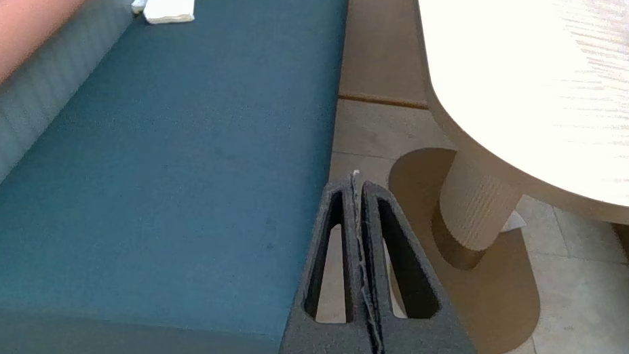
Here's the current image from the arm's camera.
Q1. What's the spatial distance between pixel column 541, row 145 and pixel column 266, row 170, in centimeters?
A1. 46.8 cm

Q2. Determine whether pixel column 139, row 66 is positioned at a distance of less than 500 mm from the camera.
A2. No

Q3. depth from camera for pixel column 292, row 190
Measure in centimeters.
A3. 73.8 cm

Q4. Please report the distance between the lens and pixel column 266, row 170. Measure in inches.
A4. 30.1 in

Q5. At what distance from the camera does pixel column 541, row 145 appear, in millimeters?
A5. 394 mm

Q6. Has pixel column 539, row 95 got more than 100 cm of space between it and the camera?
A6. No

